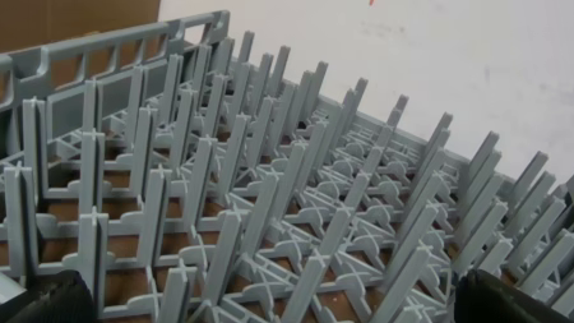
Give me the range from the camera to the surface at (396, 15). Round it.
56 cm
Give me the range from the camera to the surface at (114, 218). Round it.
31 cm
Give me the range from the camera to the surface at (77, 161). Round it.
35 cm
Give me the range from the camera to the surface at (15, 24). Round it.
49 cm
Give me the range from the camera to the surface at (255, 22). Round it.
64 cm
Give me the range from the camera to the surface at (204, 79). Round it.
52 cm
